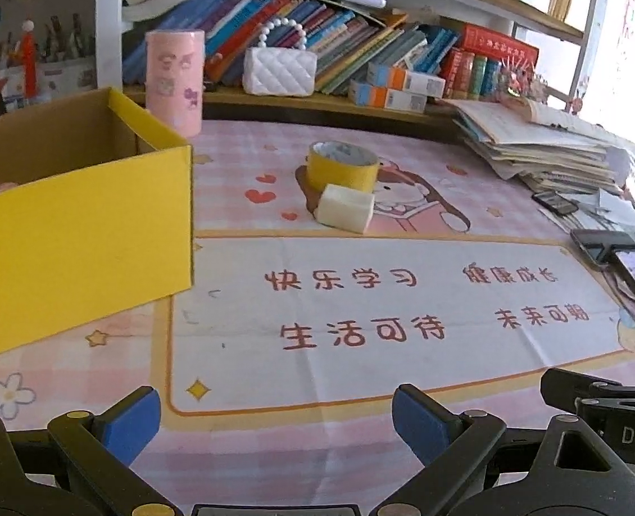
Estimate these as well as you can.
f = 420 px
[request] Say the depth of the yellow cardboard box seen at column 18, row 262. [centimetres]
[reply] about 20.2 cm
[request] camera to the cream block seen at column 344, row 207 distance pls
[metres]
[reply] about 0.411 m
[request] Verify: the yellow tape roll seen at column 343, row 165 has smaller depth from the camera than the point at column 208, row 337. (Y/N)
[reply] N
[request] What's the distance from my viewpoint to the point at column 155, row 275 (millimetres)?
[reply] about 281 mm
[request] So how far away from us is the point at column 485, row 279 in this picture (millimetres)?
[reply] about 394 mm
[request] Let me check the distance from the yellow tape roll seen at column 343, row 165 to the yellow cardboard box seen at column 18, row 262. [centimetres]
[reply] about 34.5 cm
